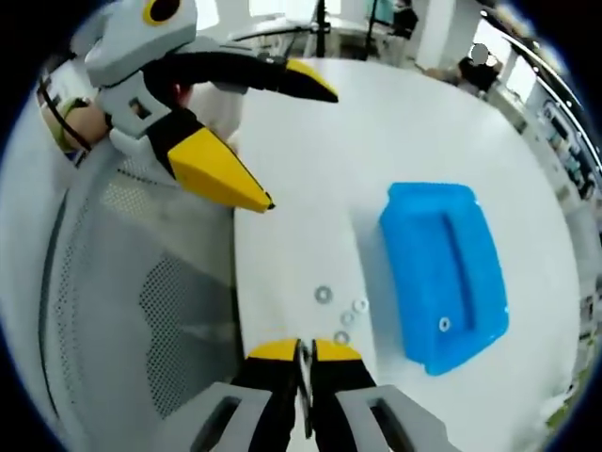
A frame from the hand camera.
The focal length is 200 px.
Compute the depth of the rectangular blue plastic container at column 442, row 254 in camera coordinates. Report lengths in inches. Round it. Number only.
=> 8
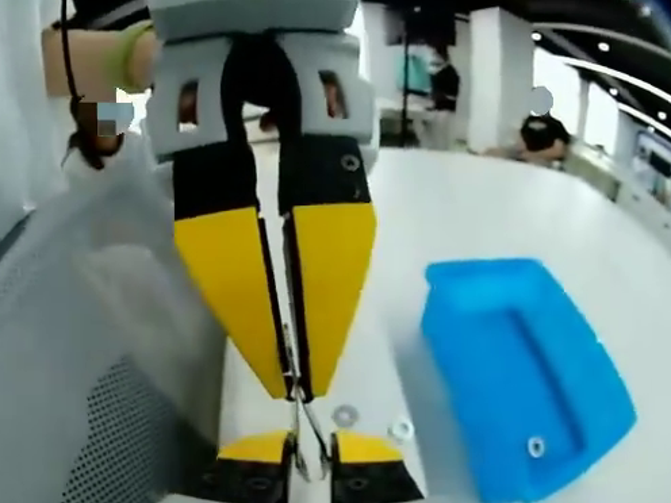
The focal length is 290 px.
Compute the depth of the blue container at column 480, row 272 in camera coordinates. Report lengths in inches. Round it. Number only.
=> 8
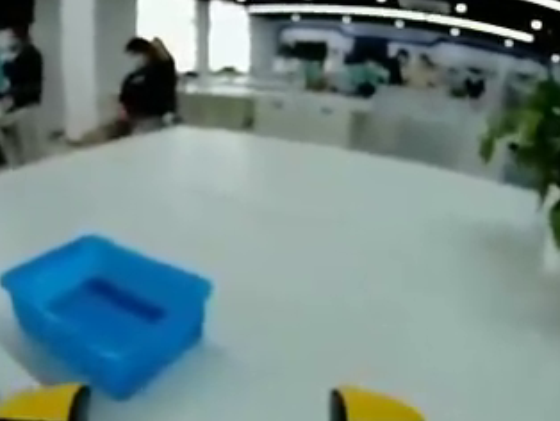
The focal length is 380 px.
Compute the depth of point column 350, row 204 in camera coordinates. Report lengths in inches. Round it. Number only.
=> 27
